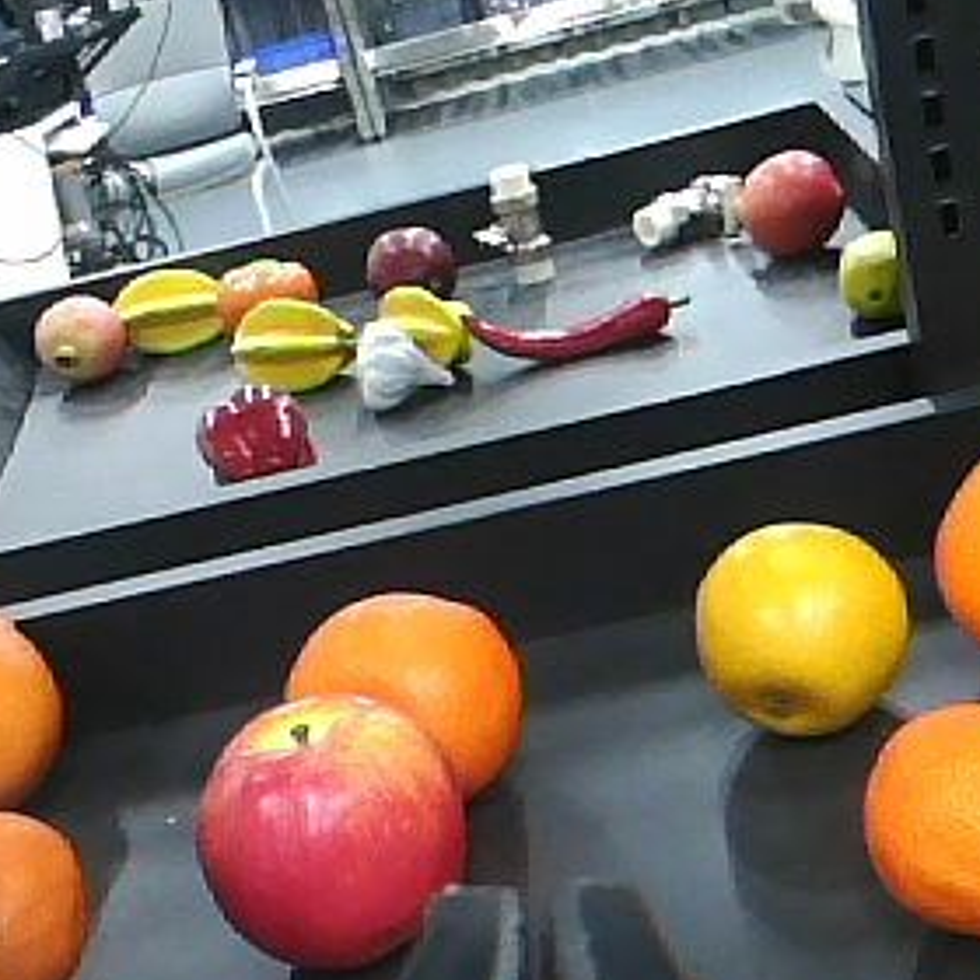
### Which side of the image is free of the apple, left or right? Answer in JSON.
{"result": "right"}

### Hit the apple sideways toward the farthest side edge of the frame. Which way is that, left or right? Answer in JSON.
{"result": "right"}

